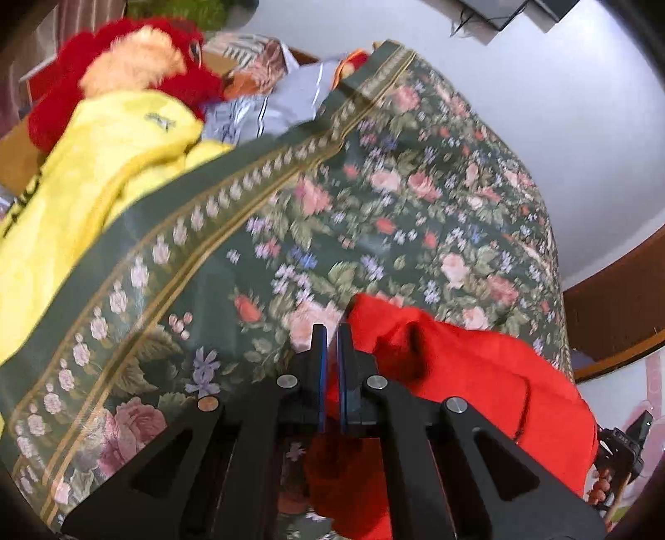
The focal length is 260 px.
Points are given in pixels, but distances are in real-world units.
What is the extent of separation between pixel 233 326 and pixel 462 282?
0.256 m

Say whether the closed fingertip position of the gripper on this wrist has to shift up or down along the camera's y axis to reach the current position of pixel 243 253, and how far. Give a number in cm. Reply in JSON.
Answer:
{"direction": "up", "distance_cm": 4.5}

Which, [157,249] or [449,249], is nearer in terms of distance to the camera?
[157,249]

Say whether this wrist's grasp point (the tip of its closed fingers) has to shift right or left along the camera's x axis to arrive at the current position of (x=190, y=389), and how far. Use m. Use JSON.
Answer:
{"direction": "left", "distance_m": 0.074}

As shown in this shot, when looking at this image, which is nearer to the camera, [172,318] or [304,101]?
[172,318]

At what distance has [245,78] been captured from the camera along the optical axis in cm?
50.0

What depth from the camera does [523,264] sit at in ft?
0.979

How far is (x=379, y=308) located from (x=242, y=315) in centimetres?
9.8

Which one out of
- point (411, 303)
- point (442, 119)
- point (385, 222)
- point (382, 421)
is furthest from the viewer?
point (442, 119)

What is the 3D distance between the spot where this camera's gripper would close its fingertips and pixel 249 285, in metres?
0.068

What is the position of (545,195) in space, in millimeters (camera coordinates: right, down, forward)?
(1328, -456, 1141)

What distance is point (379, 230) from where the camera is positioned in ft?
0.912

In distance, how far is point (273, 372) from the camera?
13.7 cm

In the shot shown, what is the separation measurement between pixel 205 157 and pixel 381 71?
325mm

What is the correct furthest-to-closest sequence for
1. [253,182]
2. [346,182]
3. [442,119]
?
[442,119] > [346,182] > [253,182]

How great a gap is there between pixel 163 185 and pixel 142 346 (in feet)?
0.327

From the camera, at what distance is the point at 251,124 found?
26.5cm

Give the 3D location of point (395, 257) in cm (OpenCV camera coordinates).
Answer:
(6.7, -1.2, 27.1)

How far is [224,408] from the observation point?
0.062m

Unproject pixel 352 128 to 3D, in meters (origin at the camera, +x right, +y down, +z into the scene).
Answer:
(0.028, -0.205, 0.335)

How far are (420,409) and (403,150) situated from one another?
372mm

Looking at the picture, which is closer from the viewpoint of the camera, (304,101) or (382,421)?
(382,421)

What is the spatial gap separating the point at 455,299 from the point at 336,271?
14.4 cm

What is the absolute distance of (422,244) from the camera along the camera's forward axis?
291mm

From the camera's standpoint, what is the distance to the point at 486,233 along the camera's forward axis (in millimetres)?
313

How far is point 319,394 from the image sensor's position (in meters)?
0.072

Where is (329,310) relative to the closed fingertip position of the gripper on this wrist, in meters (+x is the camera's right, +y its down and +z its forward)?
(-0.003, -0.003, 0.062)
